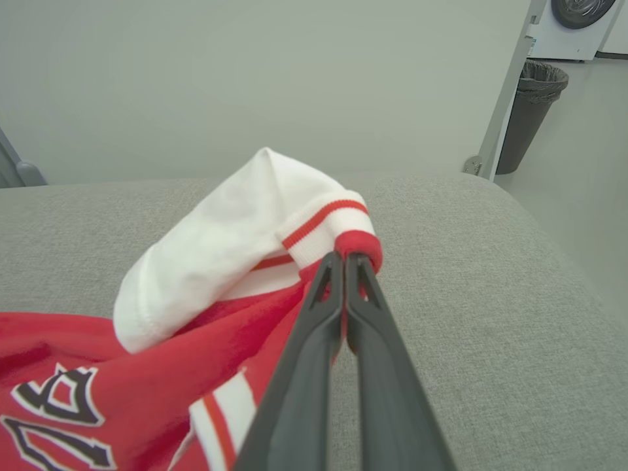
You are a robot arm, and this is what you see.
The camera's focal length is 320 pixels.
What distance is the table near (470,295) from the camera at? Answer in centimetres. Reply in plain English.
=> From where the picture was taken, the table near (470,295) is about 24.3cm away.
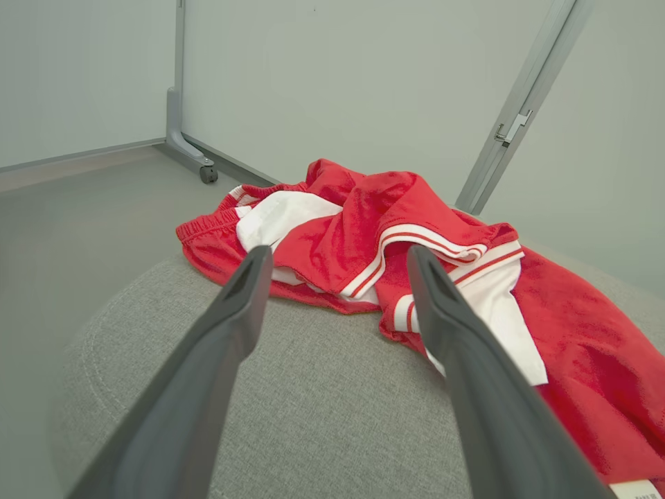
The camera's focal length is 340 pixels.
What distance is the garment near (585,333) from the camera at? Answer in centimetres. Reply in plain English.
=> From where the picture was taken, the garment near (585,333) is about 24.7cm away.
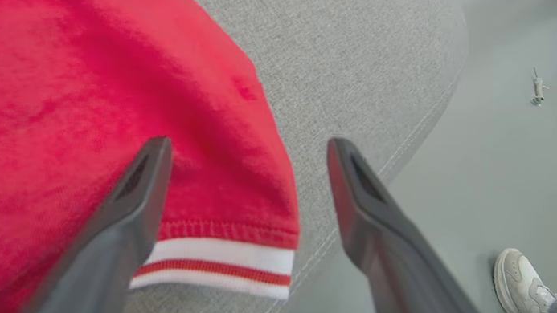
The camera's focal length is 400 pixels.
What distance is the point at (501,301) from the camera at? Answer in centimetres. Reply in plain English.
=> From where the picture was taken, the point at (501,301) is about 79.4cm away.
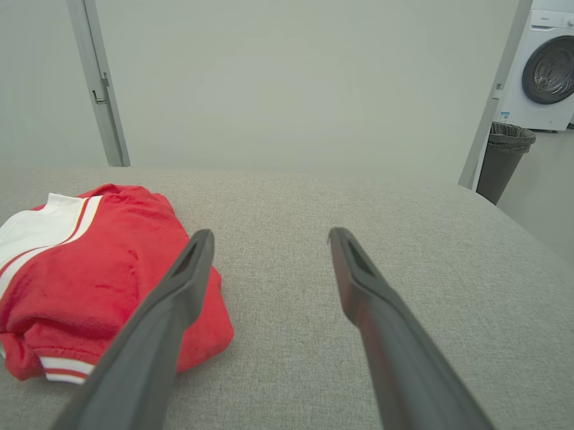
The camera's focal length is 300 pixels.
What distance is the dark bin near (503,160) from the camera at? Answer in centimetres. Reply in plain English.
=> From where the picture was taken, the dark bin near (503,160) is about 108.4cm away.
